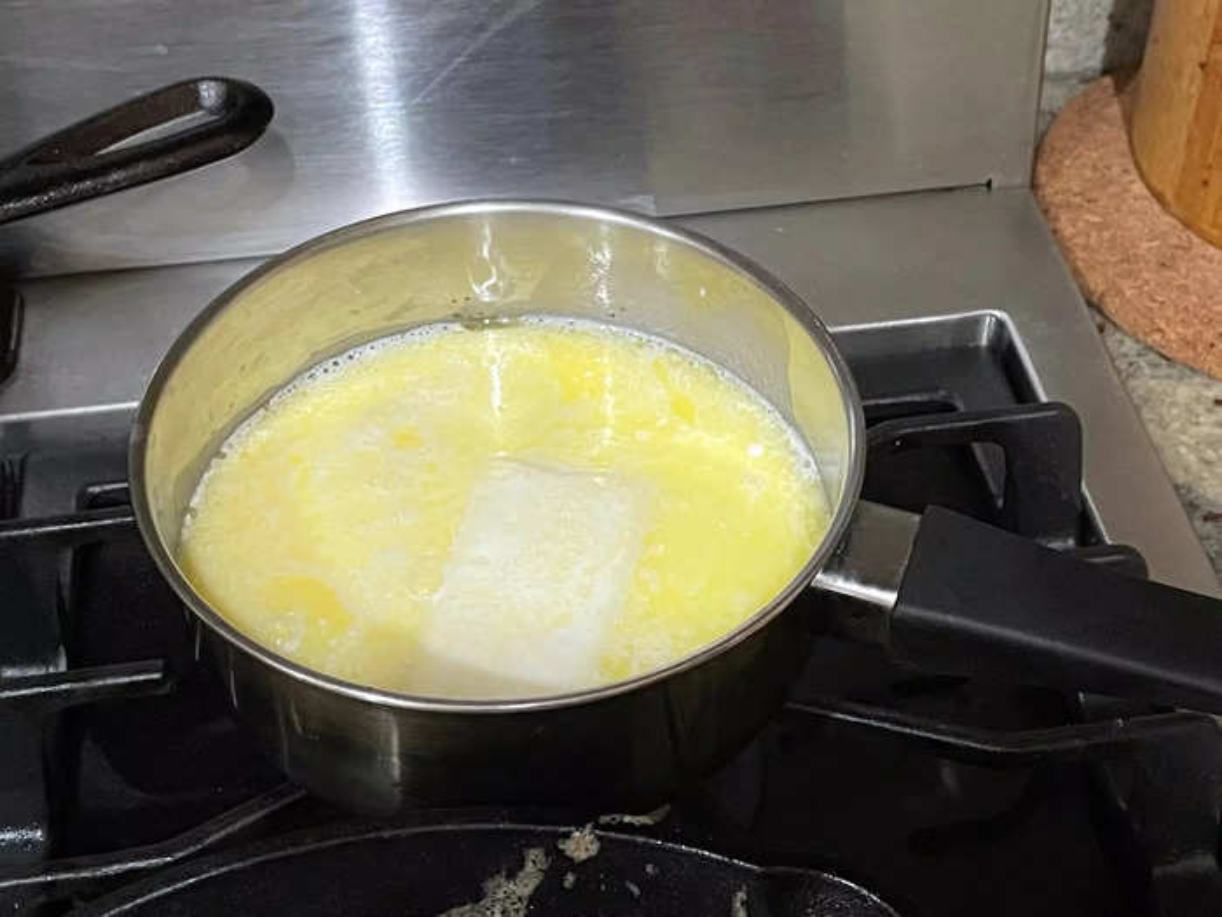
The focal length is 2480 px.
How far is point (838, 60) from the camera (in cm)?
65.9
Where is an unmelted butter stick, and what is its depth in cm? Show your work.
Pixel: (531, 582)
Endpoints: (456, 696), (604, 474)
Span in pixels = √((604 - 456)² + (696 - 474)²) = 267 px
Actual span ≈ 6.0 cm
Distance from the camera = focal length · actual span / span in pixels = 2480 · 6.0 / 267 = 55.7 cm
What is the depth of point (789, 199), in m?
0.694
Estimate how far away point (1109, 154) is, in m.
0.693
